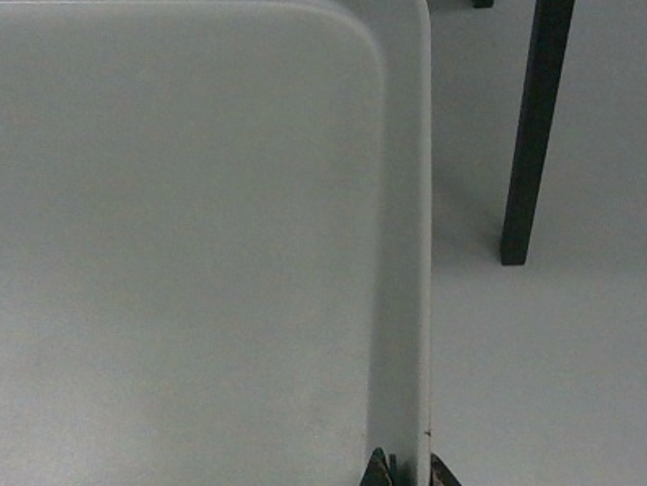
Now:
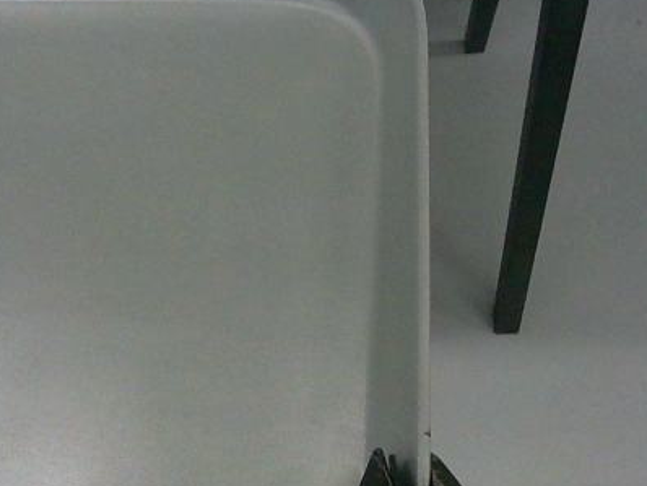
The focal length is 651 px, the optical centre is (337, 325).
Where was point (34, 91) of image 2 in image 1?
out of view
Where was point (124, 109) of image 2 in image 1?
out of view
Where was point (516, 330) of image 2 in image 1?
[522, 262]
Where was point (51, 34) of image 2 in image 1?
out of view
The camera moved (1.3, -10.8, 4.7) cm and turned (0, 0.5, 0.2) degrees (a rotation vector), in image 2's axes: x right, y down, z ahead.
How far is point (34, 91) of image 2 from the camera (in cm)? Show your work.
Match in image 1: out of view, so can't triangulate
Depth ≈ 14.1 cm
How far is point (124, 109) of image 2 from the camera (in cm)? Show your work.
Match in image 1: out of view, so can't triangulate
Depth ≈ 13.8 cm
